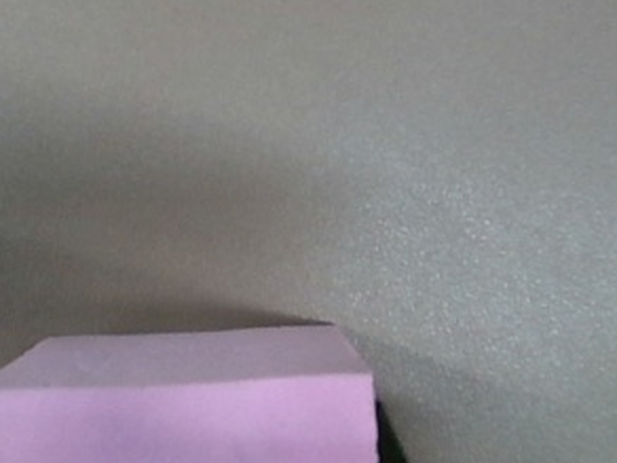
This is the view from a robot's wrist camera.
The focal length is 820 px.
Depth of the spot at (292, 56) from the viewer? Answer: 7.1 inches
Am I right that the spot at (339, 442) is closer to the camera than the spot at (607, 394), or not? (yes/no) Answer: yes
How far is the spot at (499, 121) from where the picture was taken? Answer: 7.2 inches
How long would a straight line from the spot at (208, 239) to the spot at (575, 252) be? Answer: 3.2 inches
How distant is the spot at (339, 442) from the spot at (292, 56)? Answer: 3.5 inches
distance camera the spot at (575, 252) Answer: 7.3 inches
Is the spot at (415, 373) nearer than 10 inches to the camera or not? (yes/no) Answer: yes
